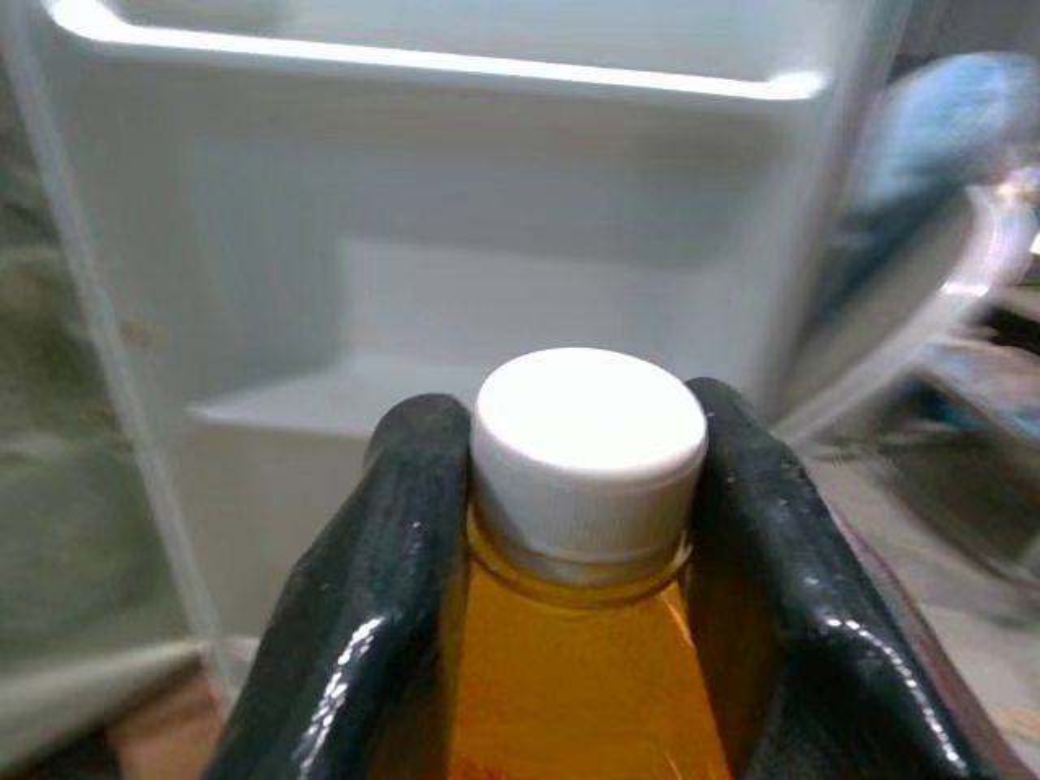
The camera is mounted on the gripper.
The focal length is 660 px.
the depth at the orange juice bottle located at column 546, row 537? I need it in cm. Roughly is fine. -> 7 cm
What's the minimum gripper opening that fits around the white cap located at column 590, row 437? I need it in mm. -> 25 mm
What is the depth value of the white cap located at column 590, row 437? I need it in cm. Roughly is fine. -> 7 cm
